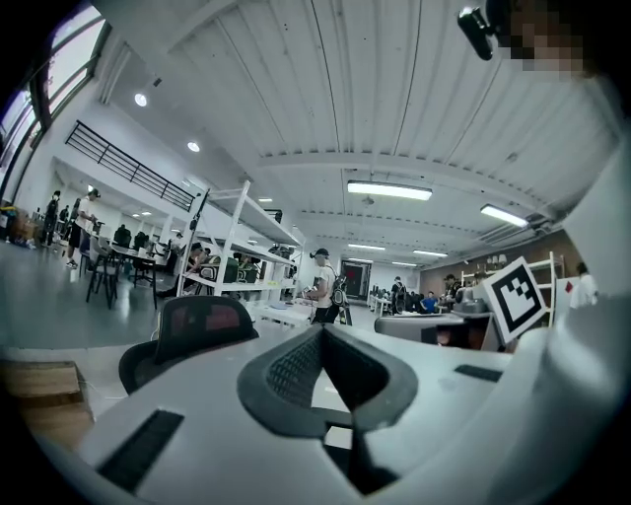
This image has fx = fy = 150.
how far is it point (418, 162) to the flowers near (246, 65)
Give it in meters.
I can't spot any flowers.
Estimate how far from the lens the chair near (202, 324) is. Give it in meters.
The camera sees the chair near (202, 324) at a depth of 0.37 metres.
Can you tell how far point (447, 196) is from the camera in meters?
The distance between the lens and point (447, 196) is 2.08 metres.
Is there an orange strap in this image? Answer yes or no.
No.
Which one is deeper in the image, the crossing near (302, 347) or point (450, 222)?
This image doesn't seem to have a crossing in it.
